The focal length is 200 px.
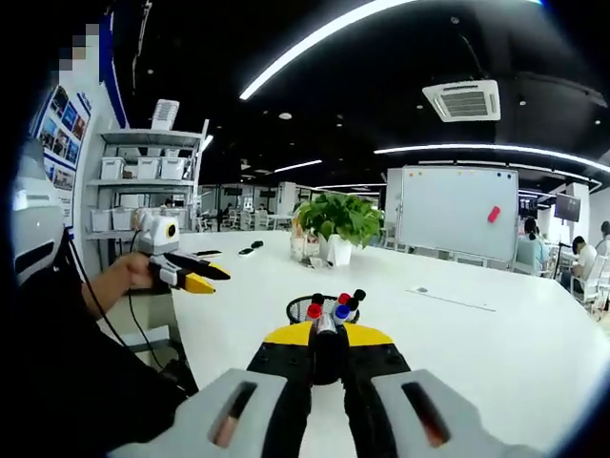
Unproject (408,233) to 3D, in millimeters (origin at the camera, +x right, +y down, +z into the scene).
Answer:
(662, 3, 1398)

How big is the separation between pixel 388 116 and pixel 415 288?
3224 millimetres

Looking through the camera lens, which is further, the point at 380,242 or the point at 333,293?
the point at 380,242

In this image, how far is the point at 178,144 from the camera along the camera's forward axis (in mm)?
2014

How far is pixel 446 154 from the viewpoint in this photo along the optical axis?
3688 millimetres

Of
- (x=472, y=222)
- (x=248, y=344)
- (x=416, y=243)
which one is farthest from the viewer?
(x=416, y=243)

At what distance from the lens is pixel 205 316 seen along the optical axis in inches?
13.12

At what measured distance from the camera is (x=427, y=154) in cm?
398.2

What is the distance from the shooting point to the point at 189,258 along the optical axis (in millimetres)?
320

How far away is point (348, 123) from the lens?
3302 millimetres

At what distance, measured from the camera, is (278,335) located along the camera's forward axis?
0.088m

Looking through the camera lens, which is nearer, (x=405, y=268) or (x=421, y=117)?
(x=405, y=268)

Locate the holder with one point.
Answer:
(303, 308)

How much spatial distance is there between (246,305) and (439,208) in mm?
1330

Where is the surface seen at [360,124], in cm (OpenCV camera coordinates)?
(75.6, -199.1, 326.1)

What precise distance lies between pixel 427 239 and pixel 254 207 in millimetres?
5417

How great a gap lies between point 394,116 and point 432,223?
8.052 ft

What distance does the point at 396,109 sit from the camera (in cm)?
255.0
